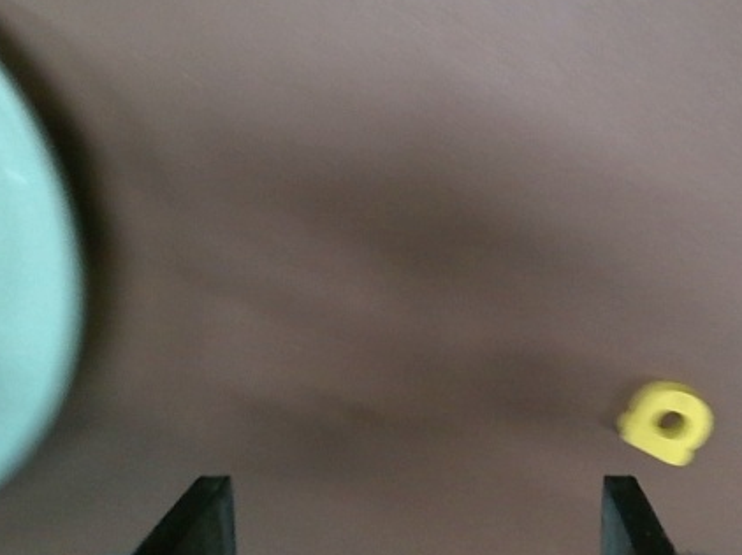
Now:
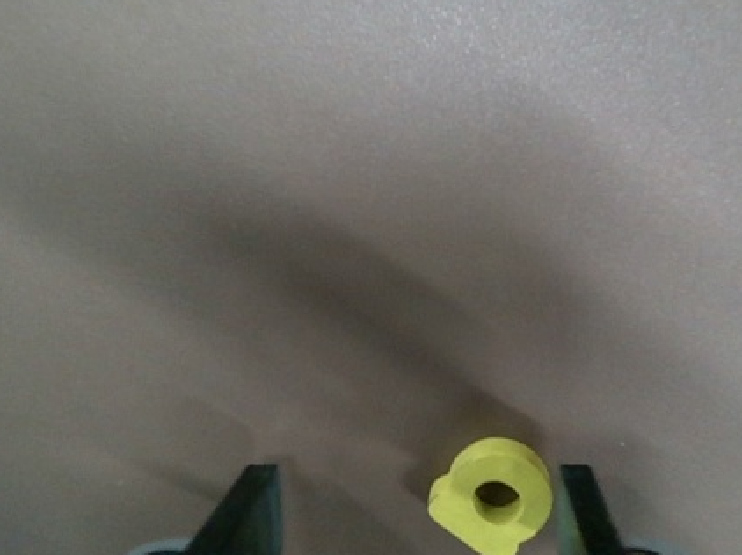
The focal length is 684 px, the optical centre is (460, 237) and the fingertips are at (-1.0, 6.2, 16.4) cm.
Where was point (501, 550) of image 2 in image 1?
[678, 455]
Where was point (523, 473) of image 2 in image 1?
[687, 403]
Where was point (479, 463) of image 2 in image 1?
[653, 399]
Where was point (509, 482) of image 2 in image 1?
[677, 410]
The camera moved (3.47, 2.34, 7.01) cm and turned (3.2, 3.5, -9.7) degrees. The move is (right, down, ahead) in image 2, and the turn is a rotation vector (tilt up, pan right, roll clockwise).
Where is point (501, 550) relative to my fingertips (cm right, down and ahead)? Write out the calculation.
Match in image 1: (678, 455)
Lens distortion: small
Without the rotation = (678, 455) rotated by (-3.2, -3.5, 9.7) degrees = (594, 524)
Shift in x = 594 - 501 = 93 px
Pixels from centre = 594 - 460 = 134 px
Depth = (focal length · move right - pixels from centre · move ahead) / shift = (684 · 3.47 - 134 · 7.01) / 93 = (2373.48 - 939.34) / 93 = 1434.14 / 93 = 15.4 cm
Right of the camera = (x - centre x) · depth / focal length = (501 - 460) · 15.4 / 684 = 0.9 cm
Down from the camera = (y - centre y) · depth / focal length = (550 - 237) · 15.4 / 684 = 7.0 cm
From the fingertips = (right, down, depth) - fingertips = (0.9, 7.0, 15.4) - (-1.0, 6.2, 16.4) = (1.9, 0.8, -1.0) cm
Would the fingertips close on that exact spot? yes
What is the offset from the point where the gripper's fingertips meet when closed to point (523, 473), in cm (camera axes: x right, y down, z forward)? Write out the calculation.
Match in image 1: (687, 403)
Lens distortion: small
Without the rotation = (687, 403) rotated by (-3.2, -3.5, 9.7) degrees = (611, 473)
Shift in x = 611 - 523 = 88 px
Pixels from centre = 611 - 460 = 151 px
Depth = (focal length · move right - pixels from centre · move ahead) / shift = (684 · 3.47 - 151 · 7.01) / 88 = (2373.48 - 1058.51) / 88 = 1314.97 / 88 = 14.9 cm
Right of the camera = (x - centre x) · depth / focal length = (523 - 460) · 14.9 / 684 = 1.4 cm
Down from the camera = (y - centre y) · depth / focal length = (473 - 237) · 14.9 / 684 = 5.1 cm
From the fingertips = (right, down, depth) - fingertips = (1.4, 5.1, 14.9) - (-1.0, 6.2, 16.4) = (2.4, -1.1, -1.5) cm
Would the fingertips close on that exact spot? maybe
